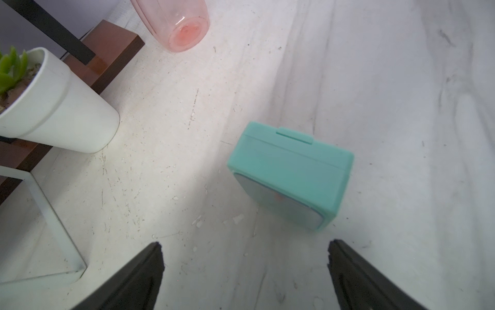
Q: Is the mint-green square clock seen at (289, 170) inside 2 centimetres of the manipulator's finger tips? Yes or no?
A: No.
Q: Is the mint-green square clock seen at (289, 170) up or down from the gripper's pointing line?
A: Up.
